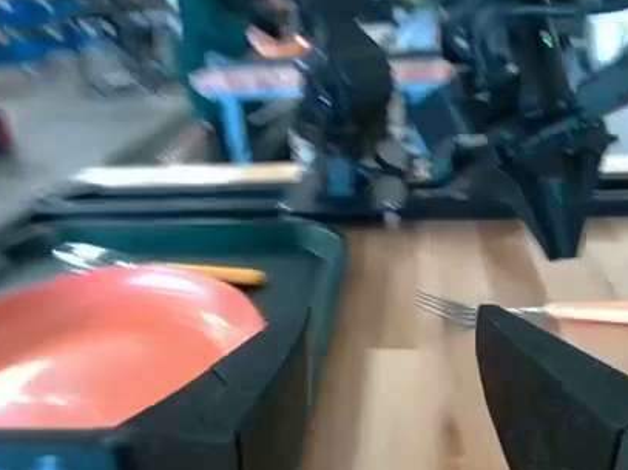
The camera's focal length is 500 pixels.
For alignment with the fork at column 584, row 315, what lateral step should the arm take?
right 0.156 meters

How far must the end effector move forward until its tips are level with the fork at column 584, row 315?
roughly 0.229 meters

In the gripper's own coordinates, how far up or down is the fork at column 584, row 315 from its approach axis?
down 0.118 meters

